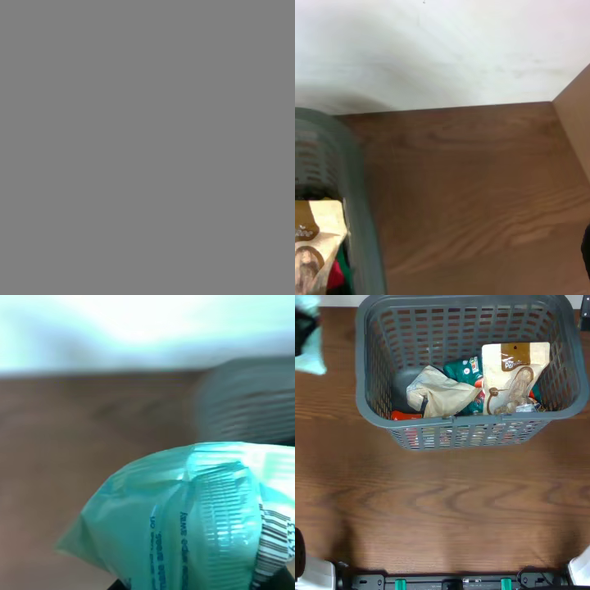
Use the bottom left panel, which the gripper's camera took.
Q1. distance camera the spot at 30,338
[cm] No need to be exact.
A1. 47 centimeters

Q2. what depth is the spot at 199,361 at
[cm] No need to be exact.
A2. 59 centimeters

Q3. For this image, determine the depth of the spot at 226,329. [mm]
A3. 508 millimeters

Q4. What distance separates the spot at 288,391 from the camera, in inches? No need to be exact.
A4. 13 inches

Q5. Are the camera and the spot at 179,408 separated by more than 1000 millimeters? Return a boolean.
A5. False

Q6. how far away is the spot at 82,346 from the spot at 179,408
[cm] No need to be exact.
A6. 22 centimeters

